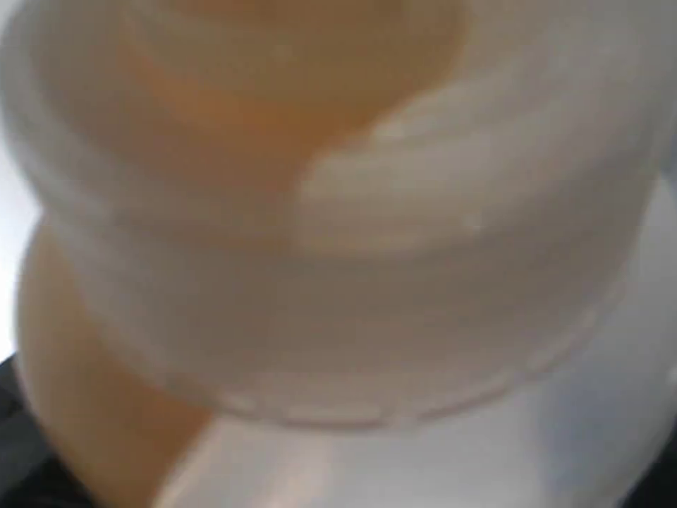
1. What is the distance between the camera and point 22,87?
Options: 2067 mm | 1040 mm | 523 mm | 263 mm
263 mm
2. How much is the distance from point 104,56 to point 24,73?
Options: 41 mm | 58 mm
41 mm
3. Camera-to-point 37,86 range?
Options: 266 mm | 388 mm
266 mm
